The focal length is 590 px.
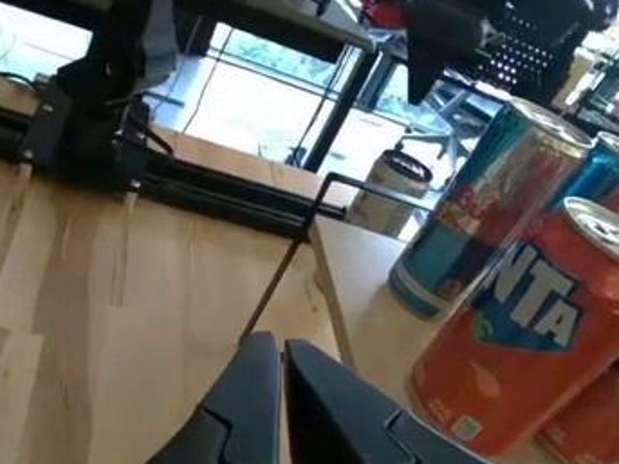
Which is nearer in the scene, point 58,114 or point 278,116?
point 58,114

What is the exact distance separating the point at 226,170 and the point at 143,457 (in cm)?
43.7

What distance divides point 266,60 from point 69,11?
9.076 ft

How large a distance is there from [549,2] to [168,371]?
1.276 ft

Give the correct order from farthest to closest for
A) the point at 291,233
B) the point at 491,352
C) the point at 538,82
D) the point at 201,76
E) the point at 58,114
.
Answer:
the point at 201,76 > the point at 538,82 > the point at 291,233 > the point at 58,114 > the point at 491,352

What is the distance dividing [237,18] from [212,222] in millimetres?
456

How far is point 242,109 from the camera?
3170 mm

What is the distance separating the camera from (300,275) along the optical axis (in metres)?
0.637

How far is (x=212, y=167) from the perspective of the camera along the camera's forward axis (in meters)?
0.737

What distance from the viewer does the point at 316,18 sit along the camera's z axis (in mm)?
987

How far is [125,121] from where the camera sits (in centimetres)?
60.1

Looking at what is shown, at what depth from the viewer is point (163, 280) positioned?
0.524 metres

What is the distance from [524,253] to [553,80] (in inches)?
92.44

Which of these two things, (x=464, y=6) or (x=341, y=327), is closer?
(x=341, y=327)

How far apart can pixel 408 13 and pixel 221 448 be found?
0.389 m

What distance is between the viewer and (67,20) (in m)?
0.887

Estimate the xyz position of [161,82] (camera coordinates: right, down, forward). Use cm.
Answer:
(-14.5, -14.5, 56.2)

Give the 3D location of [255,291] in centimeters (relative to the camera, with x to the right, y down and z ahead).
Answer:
(-5.5, 5.9, 57.6)

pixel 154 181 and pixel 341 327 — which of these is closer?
pixel 341 327

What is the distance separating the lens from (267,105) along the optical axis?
3.347m

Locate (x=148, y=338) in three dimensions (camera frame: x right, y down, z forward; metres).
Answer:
(-0.131, 0.087, 0.459)

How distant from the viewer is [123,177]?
23.00 inches

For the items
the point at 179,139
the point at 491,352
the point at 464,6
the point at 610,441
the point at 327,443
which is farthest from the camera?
the point at 179,139
